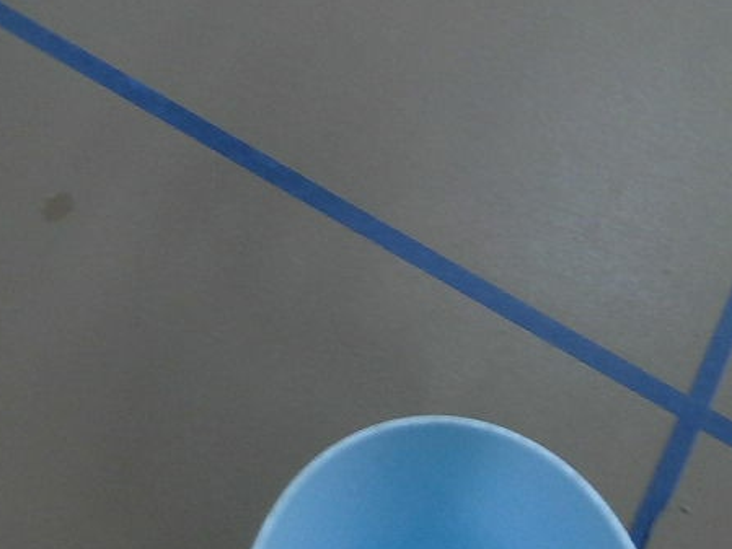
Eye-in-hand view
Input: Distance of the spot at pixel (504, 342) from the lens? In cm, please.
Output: Around 28.7 cm.
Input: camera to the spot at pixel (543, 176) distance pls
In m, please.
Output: Around 0.321 m.
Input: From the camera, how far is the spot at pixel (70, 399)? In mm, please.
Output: Around 267 mm.
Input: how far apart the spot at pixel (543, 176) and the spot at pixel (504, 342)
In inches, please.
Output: Around 3.1 in.
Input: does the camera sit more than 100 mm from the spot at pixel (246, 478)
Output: Yes.
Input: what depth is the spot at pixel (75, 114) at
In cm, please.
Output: Around 32.0 cm.
